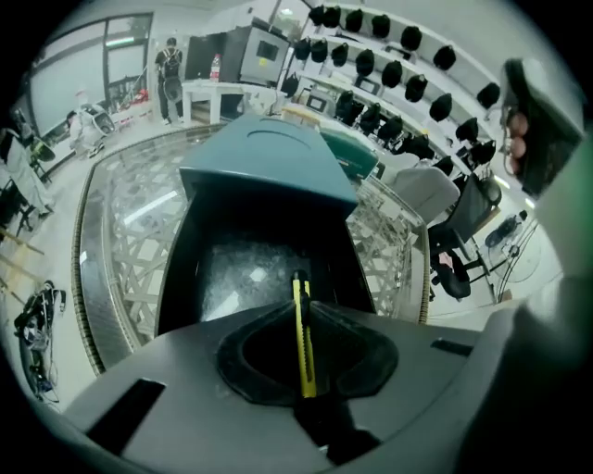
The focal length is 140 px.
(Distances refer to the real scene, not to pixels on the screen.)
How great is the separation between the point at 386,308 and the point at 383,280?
0.042 m

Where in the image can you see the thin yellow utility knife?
[303, 343]

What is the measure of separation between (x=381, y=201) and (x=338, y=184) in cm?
28.3

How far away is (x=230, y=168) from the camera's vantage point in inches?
4.08

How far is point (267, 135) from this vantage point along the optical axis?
0.506 feet

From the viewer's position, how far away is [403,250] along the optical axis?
0.824 ft

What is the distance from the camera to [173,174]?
0.553 ft

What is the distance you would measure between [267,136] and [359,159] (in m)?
0.241

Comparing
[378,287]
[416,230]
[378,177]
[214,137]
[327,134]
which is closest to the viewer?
[214,137]

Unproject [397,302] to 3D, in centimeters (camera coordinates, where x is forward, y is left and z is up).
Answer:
(17.6, -15.1, -10.3)

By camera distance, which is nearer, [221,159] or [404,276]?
[221,159]

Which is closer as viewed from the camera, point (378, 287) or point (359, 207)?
point (378, 287)

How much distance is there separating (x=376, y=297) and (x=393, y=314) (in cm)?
3.9

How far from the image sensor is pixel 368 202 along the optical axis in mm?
307

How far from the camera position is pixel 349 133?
0.278 m

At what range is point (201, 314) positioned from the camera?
9.8 centimetres

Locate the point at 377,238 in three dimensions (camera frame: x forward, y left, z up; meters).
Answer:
(0.242, -0.147, -0.006)

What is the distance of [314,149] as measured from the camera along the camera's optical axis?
0.168 meters
